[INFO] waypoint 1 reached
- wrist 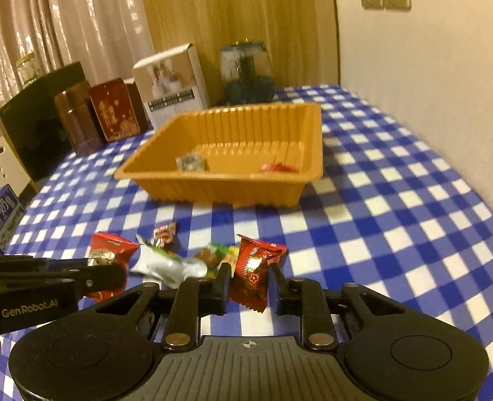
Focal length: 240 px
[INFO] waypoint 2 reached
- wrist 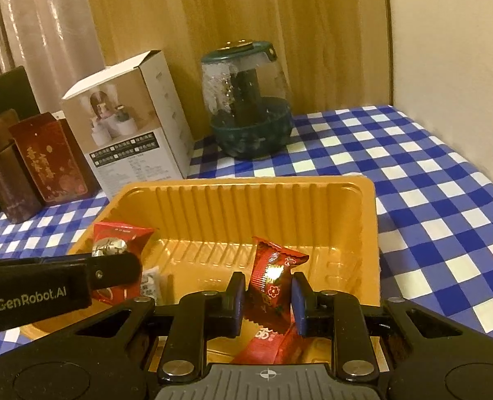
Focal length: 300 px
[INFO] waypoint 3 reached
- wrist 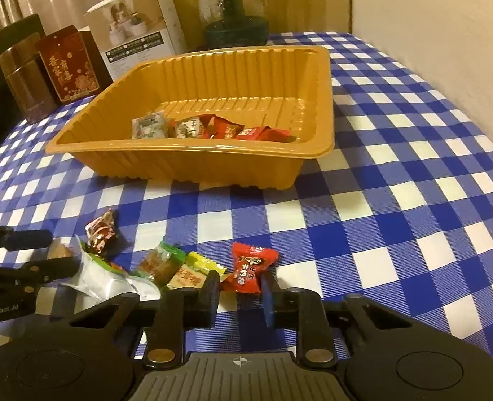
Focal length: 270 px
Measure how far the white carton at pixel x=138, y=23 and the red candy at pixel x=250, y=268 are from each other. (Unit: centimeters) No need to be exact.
44 cm
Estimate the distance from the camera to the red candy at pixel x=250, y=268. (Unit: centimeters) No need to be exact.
16 cm
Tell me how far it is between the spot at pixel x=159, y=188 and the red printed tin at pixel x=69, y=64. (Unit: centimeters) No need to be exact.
41 cm
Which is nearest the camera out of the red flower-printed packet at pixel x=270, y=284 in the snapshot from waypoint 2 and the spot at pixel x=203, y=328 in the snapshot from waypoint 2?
the spot at pixel x=203, y=328 in the snapshot from waypoint 2
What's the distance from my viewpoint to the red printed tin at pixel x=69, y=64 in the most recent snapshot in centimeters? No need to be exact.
41 cm
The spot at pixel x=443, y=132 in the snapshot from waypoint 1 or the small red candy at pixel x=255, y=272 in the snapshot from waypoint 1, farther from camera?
the spot at pixel x=443, y=132 in the snapshot from waypoint 1
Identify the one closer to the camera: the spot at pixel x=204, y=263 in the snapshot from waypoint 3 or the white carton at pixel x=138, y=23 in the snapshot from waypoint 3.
the spot at pixel x=204, y=263 in the snapshot from waypoint 3
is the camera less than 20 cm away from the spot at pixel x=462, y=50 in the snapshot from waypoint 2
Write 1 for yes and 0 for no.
0
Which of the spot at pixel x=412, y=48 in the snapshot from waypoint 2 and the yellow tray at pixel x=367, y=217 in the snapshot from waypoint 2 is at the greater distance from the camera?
the spot at pixel x=412, y=48 in the snapshot from waypoint 2
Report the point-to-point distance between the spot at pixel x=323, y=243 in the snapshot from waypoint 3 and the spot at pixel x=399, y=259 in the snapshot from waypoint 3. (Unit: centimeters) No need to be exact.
6 cm
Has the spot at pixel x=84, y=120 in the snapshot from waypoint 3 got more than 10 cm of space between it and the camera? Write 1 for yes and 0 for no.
1
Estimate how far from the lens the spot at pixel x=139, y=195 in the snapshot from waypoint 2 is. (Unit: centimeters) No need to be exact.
34 cm
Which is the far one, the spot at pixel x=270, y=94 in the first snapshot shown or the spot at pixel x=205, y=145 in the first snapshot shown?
the spot at pixel x=270, y=94 in the first snapshot shown
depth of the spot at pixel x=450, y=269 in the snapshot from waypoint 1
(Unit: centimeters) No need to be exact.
18 cm
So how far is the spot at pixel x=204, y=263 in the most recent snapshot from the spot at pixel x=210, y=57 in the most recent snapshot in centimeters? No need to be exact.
27 cm
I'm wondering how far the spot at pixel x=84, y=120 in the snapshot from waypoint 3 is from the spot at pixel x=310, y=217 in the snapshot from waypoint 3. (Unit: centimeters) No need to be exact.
27 cm
